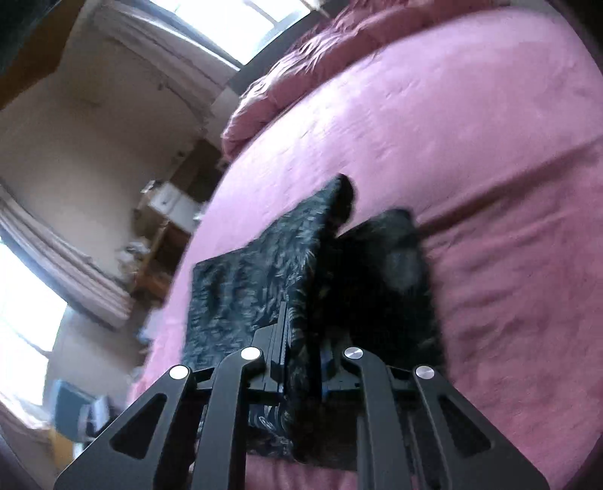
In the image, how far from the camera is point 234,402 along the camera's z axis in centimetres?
5.7

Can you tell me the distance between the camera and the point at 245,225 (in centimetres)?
41.1

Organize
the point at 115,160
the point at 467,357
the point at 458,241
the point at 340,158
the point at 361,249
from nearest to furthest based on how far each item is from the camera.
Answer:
the point at 467,357
the point at 458,241
the point at 361,249
the point at 340,158
the point at 115,160

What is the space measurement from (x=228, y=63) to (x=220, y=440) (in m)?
2.095

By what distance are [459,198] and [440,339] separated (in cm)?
10.5

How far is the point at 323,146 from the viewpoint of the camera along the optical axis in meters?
0.360

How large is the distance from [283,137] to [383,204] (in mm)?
495

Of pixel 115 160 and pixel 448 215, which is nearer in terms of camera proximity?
pixel 448 215

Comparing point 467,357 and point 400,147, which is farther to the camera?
point 400,147

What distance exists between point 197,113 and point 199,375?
2270mm

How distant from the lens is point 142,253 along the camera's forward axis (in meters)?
1.307

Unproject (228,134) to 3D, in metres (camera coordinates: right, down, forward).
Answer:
(-0.378, -0.622, 1.051)

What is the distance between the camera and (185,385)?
60 mm

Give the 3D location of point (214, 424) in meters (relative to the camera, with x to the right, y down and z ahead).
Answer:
(-0.023, 0.044, 0.047)

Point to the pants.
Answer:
(263, 271)

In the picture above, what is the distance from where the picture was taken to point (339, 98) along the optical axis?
478mm

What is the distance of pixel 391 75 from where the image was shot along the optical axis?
361 millimetres

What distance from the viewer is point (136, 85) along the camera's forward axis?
54.39 inches
